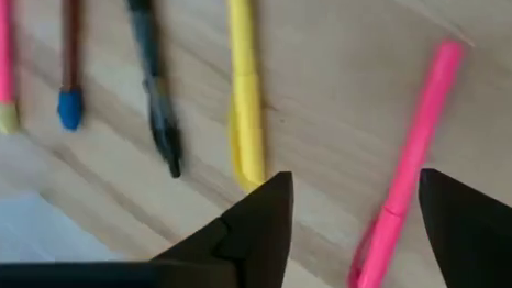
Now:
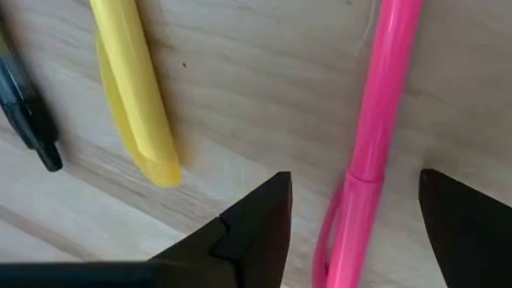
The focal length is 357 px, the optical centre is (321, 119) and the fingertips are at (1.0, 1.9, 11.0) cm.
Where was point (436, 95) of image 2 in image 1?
[448, 163]
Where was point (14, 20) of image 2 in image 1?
[173, 77]
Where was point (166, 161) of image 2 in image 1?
[259, 182]
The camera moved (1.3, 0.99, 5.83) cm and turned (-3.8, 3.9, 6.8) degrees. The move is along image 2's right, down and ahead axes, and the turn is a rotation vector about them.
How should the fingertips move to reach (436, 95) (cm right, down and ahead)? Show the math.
Match in image 1: (448, 163)
Lens distortion: small
Corrected for the turn = (448, 163) rotated by (3.8, -3.9, -6.8) degrees = (424, 125)
Shift in y = 125 - 95 = 30 px
Pixels from centre = 125 - 119 = 6 px
Depth = (focal length * move down - pixels from centre * move ahead) / shift = (357 * 0.99 - 6 * 5.83) / 30 = (353.43 - 34.98) / 30 = 318.45 / 30 = 10.6 cm
Right of the camera = (x - centre x) * depth / focal length = (436 - 321) * 10.6 / 357 = 3.4 cm
Down from the camera = (y - centre y) * depth / focal length = (95 - 119) * 10.6 / 357 = -0.7 cm
Offset = (right, down, depth) - fingertips = (3.4, -0.7, 10.6) - (1.0, 1.9, 11.0) = (2.4, -2.6, -0.4) cm
Between the fingers? no
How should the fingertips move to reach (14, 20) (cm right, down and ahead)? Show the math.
Match in image 1: (173, 77)
Lens distortion: small
Corrected for the turn = (173, 77) rotated by (3.8, -3.9, -6.8) degrees = (137, 71)
Shift in x = 137 - 14 = 123 px
Pixels from centre = 137 - 321 = -184 px
Depth = (focal length * move right - pixels from centre * move ahead) / shift = (357 * 1.3 - (-184) * 5.83) / 123 = (464.1 - (-1072.72)) / 123 = 1536.82 / 123 = 12.5 cm
Right of the camera ≈ -10.9 cm
Down from the camera ≈ -3.5 cm
Offset = (right, down, depth) - fingertips = (-10.9, -3.5, 12.5) - (1.0, 1.9, 11.0) = (-11.9, -5.4, 1.5) cm
Between the fingers? no
